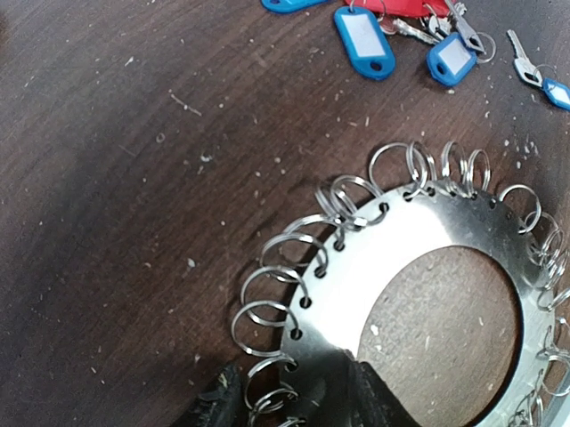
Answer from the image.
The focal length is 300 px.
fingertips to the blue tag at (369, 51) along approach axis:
8.4cm
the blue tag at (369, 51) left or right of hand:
right
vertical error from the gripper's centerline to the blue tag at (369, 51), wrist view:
10.8cm up
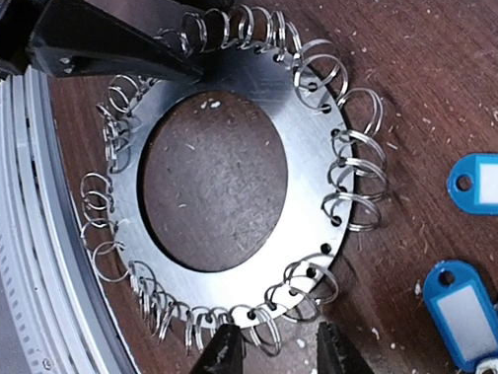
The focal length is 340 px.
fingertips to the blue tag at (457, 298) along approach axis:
0.8cm
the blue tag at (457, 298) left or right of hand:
right
